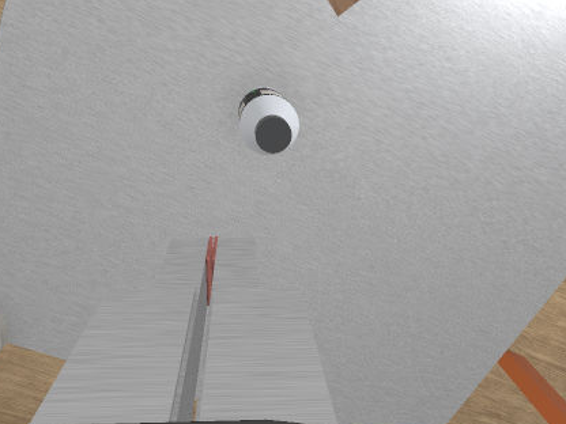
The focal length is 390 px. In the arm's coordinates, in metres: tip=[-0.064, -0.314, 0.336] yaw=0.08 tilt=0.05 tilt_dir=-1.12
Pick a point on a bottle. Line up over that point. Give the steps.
Bottle: pixel (267, 121)
Going straight down, the gripper lands at: (225, 114)
Offset right in the picture: about 0.035 m
Offset up in the picture: about 0.015 m
Picture right, in the arm's axes = (cos(yaw), sin(yaw)) = (cos(0.08), sin(0.08)) = (0.997, 0.080)
Picture up, in the arm's axes = (-sin(yaw), cos(yaw)) = (-0.080, 0.997)
Move = offset right * picture right + offset up * picture up = 0.035 * (0.997, 0.080) + 0.015 * (-0.080, 0.997) = (0.034, 0.018) m
Target = tip + move = (-0.064, -0.314) + (0.034, 0.018) = (-0.030, -0.296) m
Distance to move = sqrt(0.034^2 + 0.018^2) = 0.038 m
Already lined up (within 0.02 m)? 0.038 >= 0.02, so no
